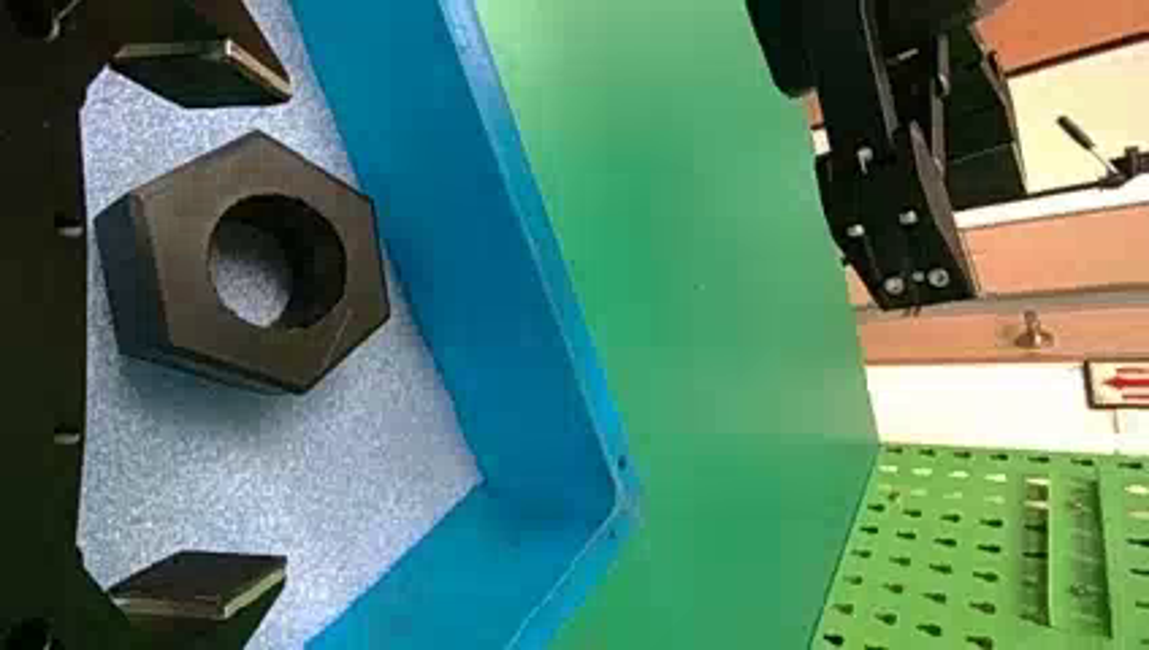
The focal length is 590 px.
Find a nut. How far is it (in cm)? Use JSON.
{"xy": [253, 185], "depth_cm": 20.8}
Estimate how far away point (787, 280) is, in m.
0.756
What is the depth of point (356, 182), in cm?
28.3
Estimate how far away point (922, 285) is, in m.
0.153
